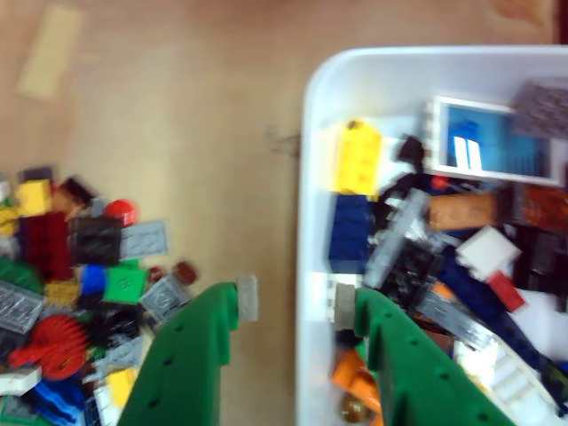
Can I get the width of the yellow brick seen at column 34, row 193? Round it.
1 in

